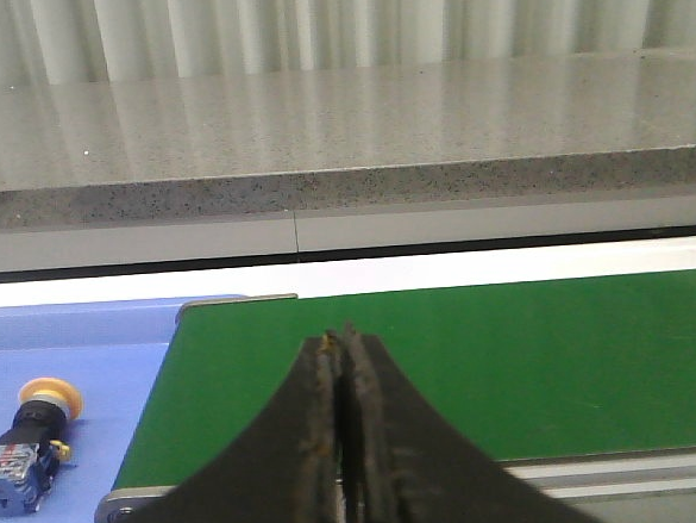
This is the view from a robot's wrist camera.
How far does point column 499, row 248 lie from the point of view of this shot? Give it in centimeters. about 58.7 centimeters
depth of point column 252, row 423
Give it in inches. about 3.3 inches
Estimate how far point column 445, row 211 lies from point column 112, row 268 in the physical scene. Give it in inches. about 13.1 inches
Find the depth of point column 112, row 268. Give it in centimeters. about 57.8 centimeters
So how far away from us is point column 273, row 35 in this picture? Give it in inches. about 40.5 inches
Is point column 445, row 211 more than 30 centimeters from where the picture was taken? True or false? true
